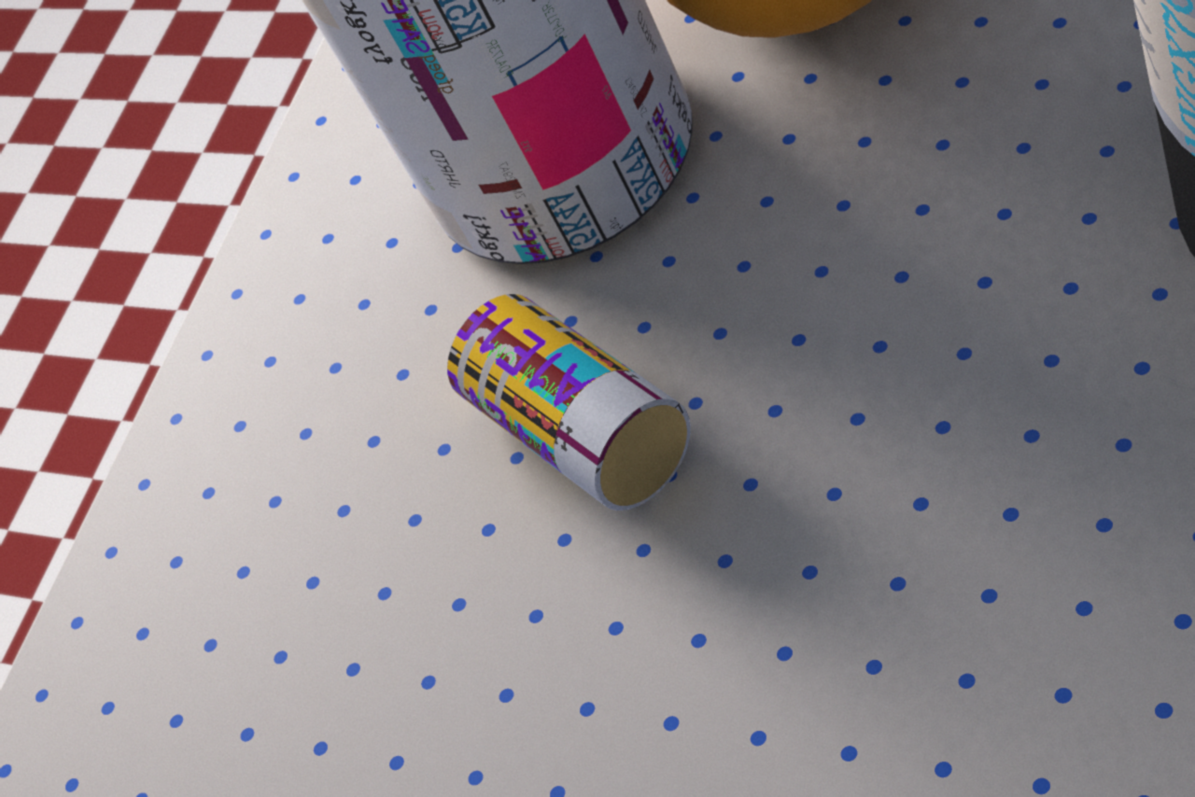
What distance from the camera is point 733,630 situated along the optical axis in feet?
1.422

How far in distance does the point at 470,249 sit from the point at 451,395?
37 mm

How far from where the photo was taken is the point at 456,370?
469mm

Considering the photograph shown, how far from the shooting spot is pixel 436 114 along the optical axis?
46.2cm

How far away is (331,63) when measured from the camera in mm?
570

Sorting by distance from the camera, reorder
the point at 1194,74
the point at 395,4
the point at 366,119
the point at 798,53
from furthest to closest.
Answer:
the point at 366,119 > the point at 798,53 > the point at 395,4 > the point at 1194,74

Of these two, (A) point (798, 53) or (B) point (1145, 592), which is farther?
(A) point (798, 53)

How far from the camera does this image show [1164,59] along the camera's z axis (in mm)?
396

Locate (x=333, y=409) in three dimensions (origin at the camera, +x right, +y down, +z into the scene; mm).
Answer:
(-60, 2, 502)

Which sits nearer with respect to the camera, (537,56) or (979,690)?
(979,690)

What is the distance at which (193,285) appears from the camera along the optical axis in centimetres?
153.6

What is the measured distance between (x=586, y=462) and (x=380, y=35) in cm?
9.6

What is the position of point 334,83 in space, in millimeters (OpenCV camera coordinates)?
(-68, -81, 566)

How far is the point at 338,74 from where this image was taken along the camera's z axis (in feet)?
1.861

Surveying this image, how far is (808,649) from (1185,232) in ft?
0.379

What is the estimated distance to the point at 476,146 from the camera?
0.469 meters

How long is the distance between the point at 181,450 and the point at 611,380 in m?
0.119

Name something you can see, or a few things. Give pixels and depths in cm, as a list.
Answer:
- battery [569, 401]: 44.7 cm
